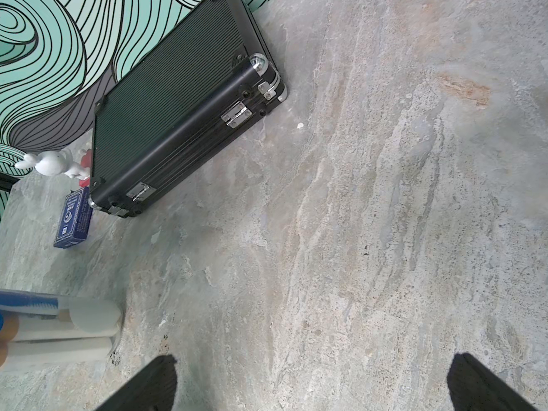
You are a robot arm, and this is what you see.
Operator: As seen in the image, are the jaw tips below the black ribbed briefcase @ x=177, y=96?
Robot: Yes.
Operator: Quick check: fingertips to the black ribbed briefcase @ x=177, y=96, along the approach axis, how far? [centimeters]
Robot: Around 31.8 cm forward.
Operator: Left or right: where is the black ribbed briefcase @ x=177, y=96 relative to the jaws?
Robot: The black ribbed briefcase @ x=177, y=96? left.
